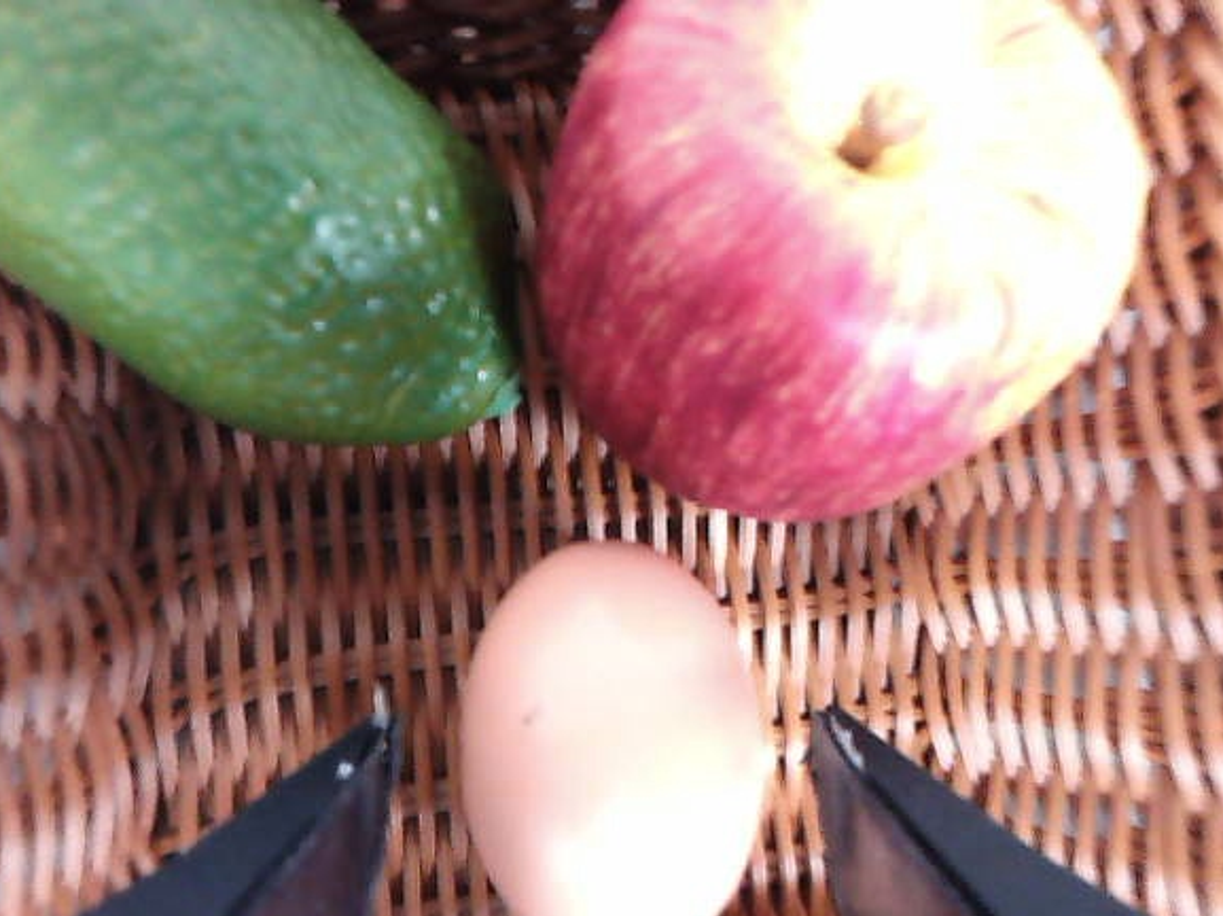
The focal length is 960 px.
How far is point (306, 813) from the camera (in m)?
0.10
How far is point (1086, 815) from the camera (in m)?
0.15
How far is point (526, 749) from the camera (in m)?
0.13
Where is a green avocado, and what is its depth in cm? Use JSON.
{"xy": [208, 179], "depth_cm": 10.2}
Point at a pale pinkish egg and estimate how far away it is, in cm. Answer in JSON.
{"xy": [613, 736], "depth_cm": 12.4}
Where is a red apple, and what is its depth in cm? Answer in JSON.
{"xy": [838, 238], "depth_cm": 9.4}
